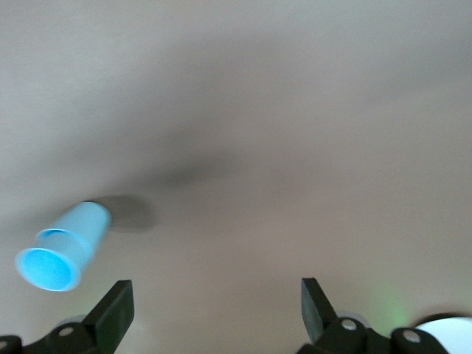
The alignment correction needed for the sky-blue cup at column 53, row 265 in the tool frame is 26 cm to the left and 10 cm down.
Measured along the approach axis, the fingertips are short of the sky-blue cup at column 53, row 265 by 24 cm.
